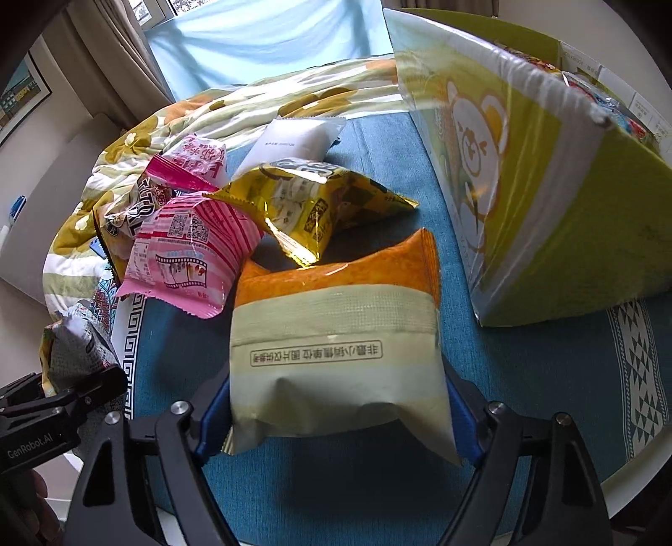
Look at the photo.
1. 80mm — is point <294, 171> closer than that to the camera?
(A) Yes (B) No
(B) No
2. Estimate how far from the lens point <524, 359> is.
(A) 121mm (B) 82mm (C) 56mm (D) 179mm
(A) 121mm
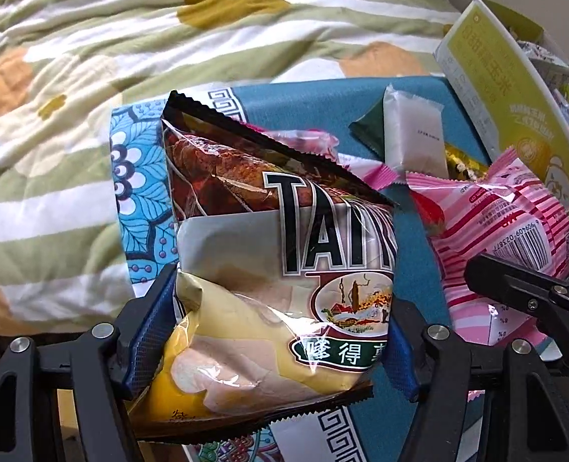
3. 200mm — is point <381, 340> closer than that to the camera?
(A) Yes (B) No
(A) Yes
4. Estimate how far from the lens point <82, 245> is.
(A) 290mm (B) 417mm
(B) 417mm
